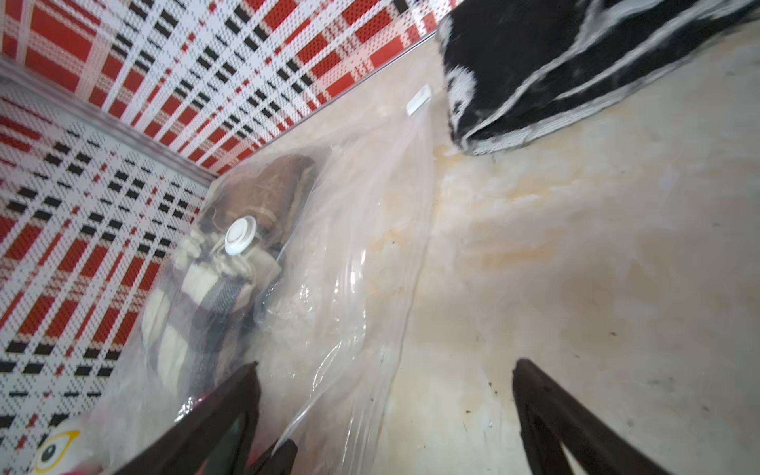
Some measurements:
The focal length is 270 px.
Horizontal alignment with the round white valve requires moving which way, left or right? left
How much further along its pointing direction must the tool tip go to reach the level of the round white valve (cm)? 26.4
